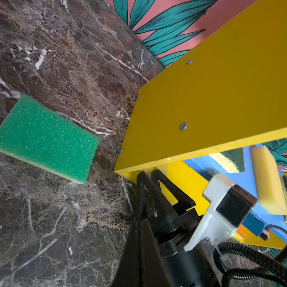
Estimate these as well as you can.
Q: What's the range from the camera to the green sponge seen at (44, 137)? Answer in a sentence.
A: The green sponge seen at (44, 137) sits 20.6 cm from the camera.
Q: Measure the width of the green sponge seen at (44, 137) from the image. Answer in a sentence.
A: The green sponge seen at (44, 137) is roughly 6.9 cm across.
